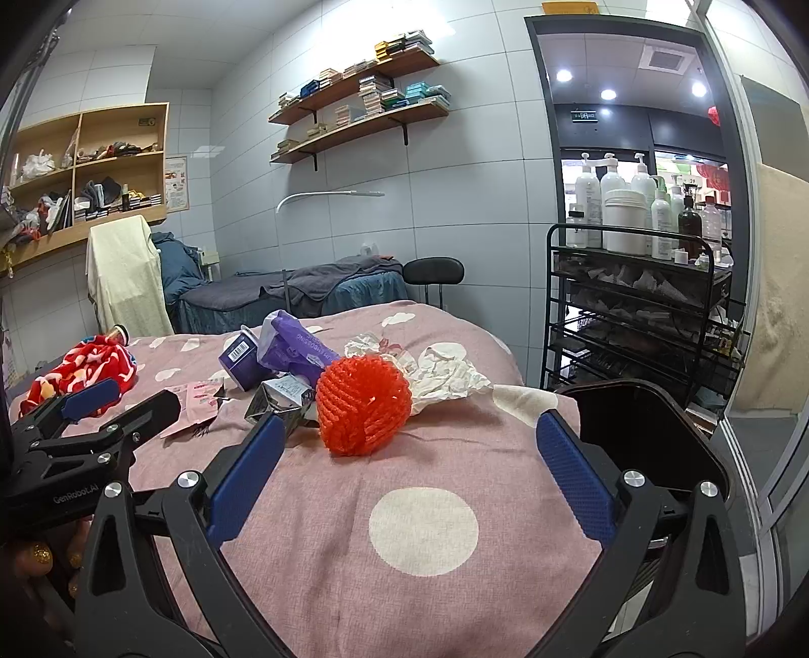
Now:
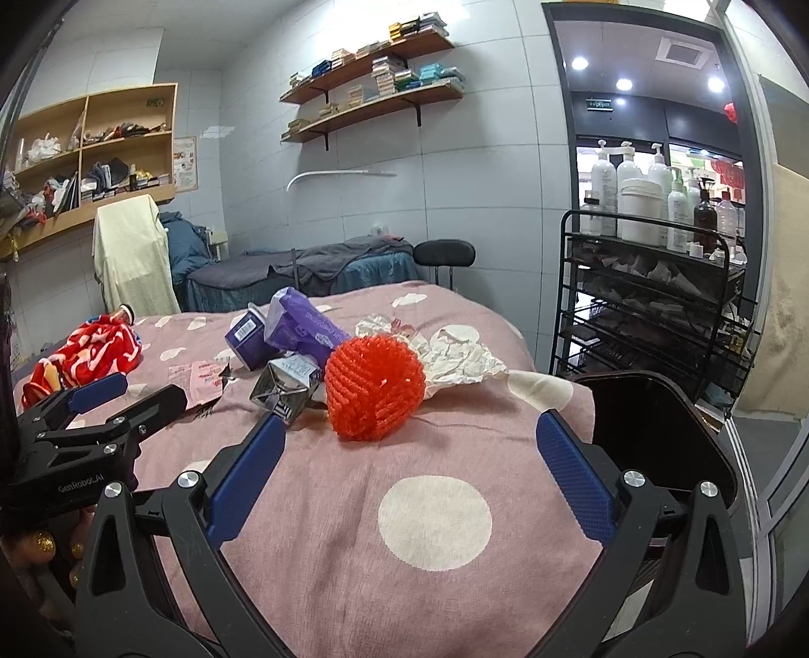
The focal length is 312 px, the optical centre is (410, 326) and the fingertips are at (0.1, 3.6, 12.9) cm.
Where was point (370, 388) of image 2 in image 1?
[359, 405]
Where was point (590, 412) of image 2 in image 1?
[575, 422]
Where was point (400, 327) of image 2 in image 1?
[388, 347]
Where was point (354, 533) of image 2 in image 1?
[346, 543]
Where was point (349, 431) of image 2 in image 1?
[340, 447]
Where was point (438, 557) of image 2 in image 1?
[426, 563]
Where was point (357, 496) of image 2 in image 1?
[348, 508]
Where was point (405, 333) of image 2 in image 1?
[392, 352]
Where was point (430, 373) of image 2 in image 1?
[417, 390]
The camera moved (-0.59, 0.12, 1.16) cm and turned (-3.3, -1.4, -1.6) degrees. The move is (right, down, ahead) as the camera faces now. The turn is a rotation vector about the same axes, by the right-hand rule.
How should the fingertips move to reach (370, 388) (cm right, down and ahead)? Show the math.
Match in image 1: (359, 405)
Lens distortion: small
Corrected for the turn = (359, 405) rotated by (3.3, 1.4, 1.6) degrees = (365, 385)
Disparity in x = 365 - 370 = -5 px, too small to triangulate
Estimated depth: about 22.3 cm
Right of the camera = (x - centre x) * depth / focal length = (370 - 410) * 22.3 / 312 = -2.9 cm
Down from the camera = (y - centre y) * depth / focal length = (388 - 326) * 22.3 / 312 = 4.4 cm
Offset = (right, down, depth) - fingertips = (-2.9, 4.4, 22.3) - (0.1, 3.6, 12.9) = (-3.0, 0.8, 9.4) cm
Between the fingers? no
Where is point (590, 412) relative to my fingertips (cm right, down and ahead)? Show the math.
Match in image 1: (575, 422)
Lens distortion: too large to triangulate
Estimated depth: about 25.4 cm
Right of the camera: about 17.3 cm
Down from the camera: about 8.2 cm
Offset = (right, down, depth) - fingertips = (17.3, 8.2, 25.4) - (0.1, 3.6, 12.9) = (17.2, 4.6, 12.5) cm
Between the fingers? no
